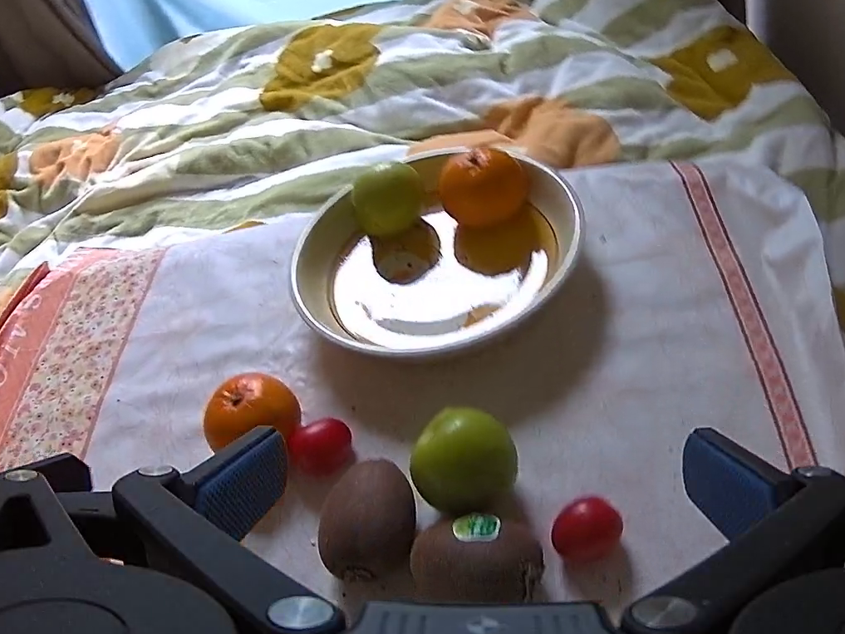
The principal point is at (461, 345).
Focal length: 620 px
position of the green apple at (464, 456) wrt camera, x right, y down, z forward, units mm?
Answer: (-7, 78, 278)
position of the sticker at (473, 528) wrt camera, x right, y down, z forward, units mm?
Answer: (-2, 106, 258)
